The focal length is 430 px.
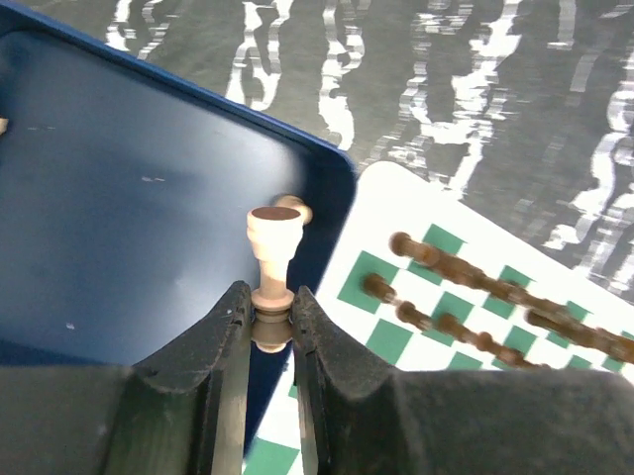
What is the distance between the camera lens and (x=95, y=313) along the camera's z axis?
0.763 feet

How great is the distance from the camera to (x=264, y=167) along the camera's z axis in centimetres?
24.8

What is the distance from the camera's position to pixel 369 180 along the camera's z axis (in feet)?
0.899

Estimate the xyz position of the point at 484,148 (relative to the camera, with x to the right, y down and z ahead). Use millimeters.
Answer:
(112, -60, 300)

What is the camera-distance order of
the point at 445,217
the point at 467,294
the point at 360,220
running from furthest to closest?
the point at 467,294 → the point at 445,217 → the point at 360,220

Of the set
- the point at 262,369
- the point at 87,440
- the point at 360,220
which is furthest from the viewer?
the point at 360,220

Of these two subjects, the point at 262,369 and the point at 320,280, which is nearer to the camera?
the point at 320,280

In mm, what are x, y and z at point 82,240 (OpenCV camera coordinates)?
(-128, 2, 222)

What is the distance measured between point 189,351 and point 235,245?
173mm

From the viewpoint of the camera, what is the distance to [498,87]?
29.3 centimetres

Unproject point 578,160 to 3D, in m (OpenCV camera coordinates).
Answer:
(0.190, -0.056, 0.330)

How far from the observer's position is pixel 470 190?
0.303 m

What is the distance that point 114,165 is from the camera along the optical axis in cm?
22.0

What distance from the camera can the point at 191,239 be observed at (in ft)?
0.797

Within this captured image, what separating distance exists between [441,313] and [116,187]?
23.3cm

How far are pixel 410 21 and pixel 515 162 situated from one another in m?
0.123

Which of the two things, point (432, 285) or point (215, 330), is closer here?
point (215, 330)

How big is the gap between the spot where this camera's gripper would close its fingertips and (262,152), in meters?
0.120

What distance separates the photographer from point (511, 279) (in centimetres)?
33.1

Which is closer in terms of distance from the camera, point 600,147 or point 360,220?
point 360,220

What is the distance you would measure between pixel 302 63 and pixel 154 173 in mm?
104

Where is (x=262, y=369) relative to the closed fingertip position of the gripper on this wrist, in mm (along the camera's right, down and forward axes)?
(-16, 58, 99)

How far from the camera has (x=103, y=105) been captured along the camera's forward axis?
0.212 meters

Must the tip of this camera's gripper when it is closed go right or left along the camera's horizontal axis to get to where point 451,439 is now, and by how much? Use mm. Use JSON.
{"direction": "right", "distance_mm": 26}

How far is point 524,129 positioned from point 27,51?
0.999ft

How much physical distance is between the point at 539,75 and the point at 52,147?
1.007 feet

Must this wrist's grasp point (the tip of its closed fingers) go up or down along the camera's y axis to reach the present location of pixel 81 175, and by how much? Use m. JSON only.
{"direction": "up", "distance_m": 0.052}
